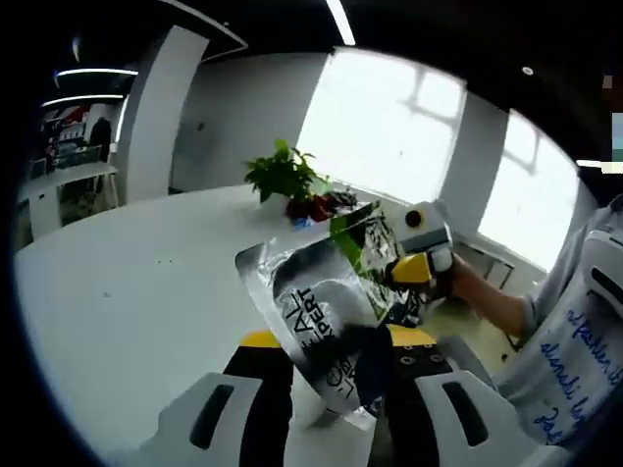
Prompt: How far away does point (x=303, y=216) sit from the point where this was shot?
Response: 102.4cm from the camera.

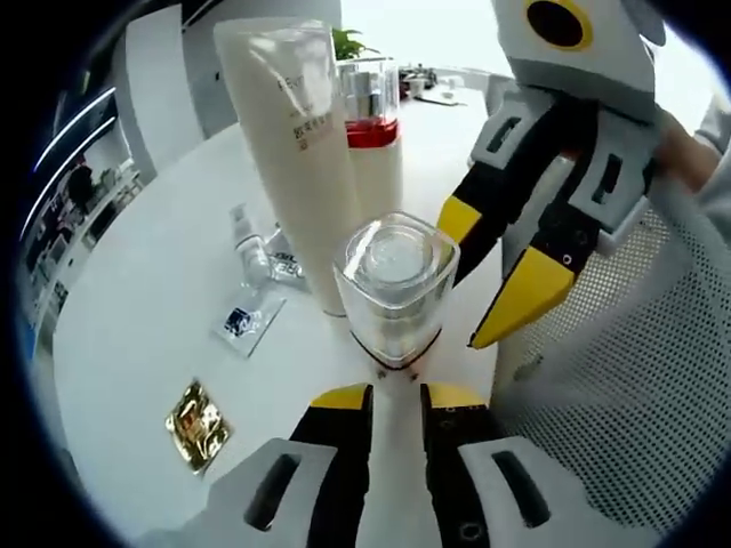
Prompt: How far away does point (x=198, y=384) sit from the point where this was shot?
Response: 14.2cm from the camera.

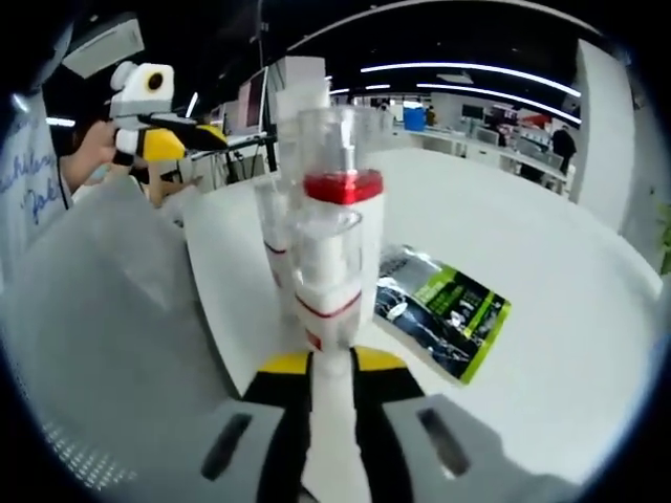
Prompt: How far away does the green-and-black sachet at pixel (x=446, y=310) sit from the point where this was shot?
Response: 18.1cm from the camera.

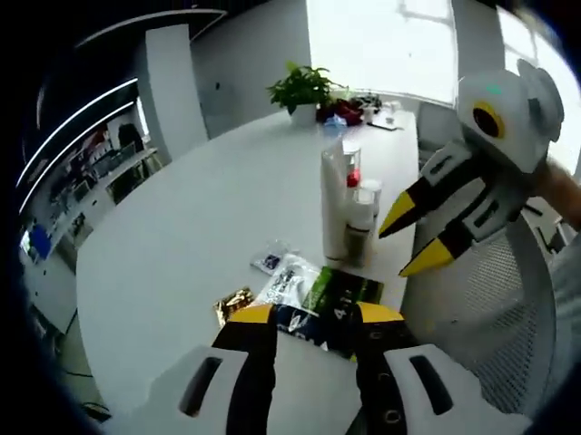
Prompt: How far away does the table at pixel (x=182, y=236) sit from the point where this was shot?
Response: 37.3cm from the camera.

